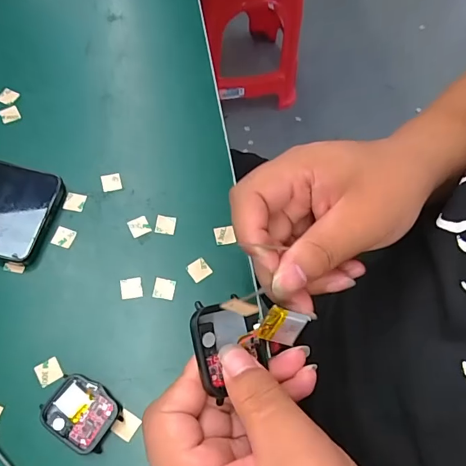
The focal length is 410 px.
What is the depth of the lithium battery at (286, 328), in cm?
20.4
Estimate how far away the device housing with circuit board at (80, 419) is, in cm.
26.6
